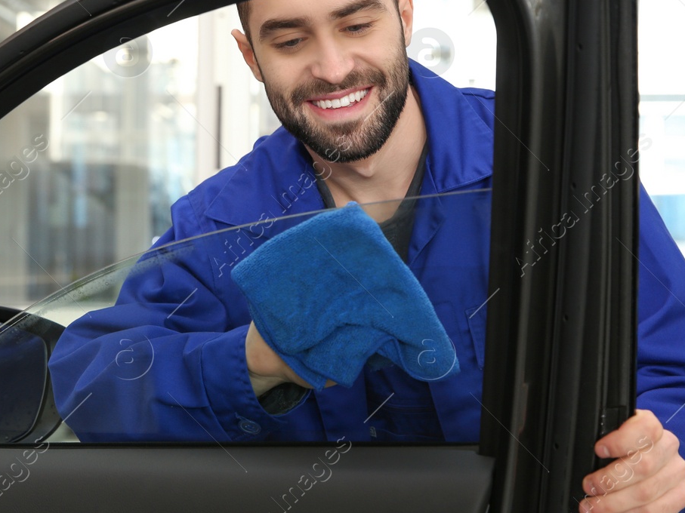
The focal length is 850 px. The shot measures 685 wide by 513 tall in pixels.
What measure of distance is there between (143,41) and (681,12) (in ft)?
7.46

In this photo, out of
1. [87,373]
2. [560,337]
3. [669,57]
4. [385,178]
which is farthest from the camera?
[669,57]

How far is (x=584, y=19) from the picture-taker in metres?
0.72

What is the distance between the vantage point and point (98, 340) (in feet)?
2.91

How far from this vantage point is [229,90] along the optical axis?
11.0ft

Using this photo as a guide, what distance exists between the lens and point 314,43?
125 centimetres

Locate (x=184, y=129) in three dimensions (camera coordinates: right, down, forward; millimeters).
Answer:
(-691, -556, 3660)

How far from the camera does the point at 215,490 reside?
2.71 ft

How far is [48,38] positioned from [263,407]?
43cm

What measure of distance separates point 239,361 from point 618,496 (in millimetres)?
356

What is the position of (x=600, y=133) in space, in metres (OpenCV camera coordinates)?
(0.22, -0.10, 0.73)

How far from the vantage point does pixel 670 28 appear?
350 centimetres

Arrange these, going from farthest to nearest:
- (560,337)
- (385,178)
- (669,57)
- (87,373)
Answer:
(669,57), (385,178), (87,373), (560,337)

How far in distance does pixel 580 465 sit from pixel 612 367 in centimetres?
9

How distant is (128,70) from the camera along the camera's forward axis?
375cm

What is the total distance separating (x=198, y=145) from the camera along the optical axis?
3.50 m

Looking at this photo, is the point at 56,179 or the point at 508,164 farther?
the point at 56,179

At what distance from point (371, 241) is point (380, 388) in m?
0.17

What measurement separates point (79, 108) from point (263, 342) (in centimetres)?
328

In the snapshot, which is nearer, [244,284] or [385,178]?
[244,284]

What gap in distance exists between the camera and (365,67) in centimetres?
128

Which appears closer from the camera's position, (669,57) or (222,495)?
(222,495)

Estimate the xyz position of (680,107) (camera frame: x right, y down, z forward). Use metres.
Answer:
(1.38, -0.61, 3.57)
